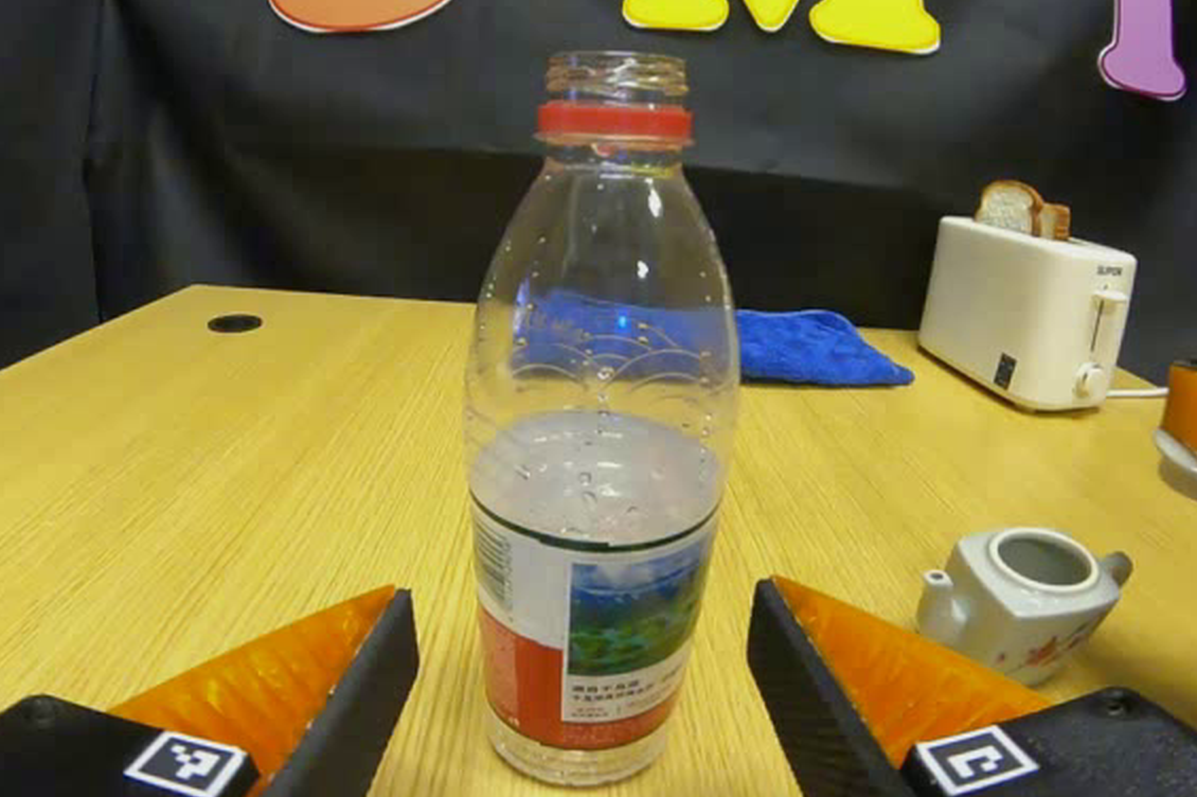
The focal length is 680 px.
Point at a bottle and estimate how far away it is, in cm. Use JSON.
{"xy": [602, 367], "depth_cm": 11.4}
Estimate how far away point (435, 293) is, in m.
0.71
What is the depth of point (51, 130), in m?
0.60
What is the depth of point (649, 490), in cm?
12.0
